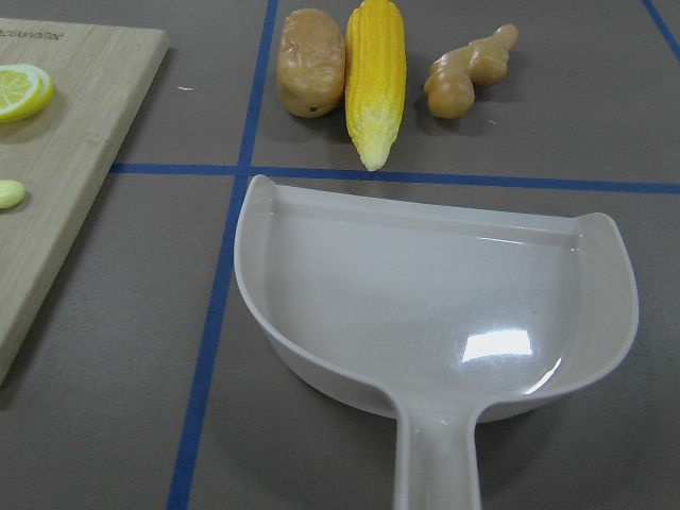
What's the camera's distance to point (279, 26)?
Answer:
About 45.6 centimeters
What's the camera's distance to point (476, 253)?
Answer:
About 31.6 centimeters
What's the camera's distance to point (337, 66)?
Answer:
About 35.6 centimeters
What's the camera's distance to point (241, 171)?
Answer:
About 34.5 centimeters
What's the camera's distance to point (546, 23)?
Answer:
About 50.1 centimeters
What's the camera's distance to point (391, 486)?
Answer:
About 23.1 centimeters
